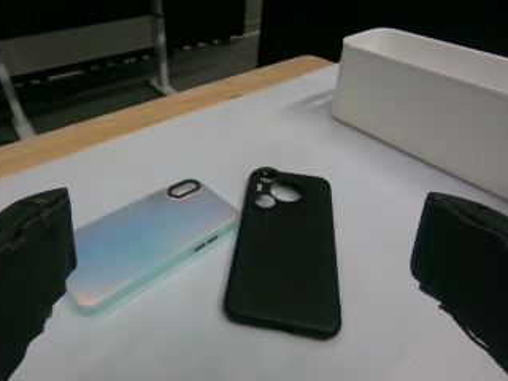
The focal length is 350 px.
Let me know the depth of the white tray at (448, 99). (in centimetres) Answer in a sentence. The distance between the lens and the white tray at (448, 99) is 32.5cm.
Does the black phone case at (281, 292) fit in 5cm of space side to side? nope
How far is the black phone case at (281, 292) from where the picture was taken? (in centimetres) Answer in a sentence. The camera sees the black phone case at (281, 292) at a depth of 23.5cm.
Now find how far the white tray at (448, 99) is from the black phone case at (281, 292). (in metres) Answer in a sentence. The white tray at (448, 99) lies at a distance from the black phone case at (281, 292) of about 0.253m.
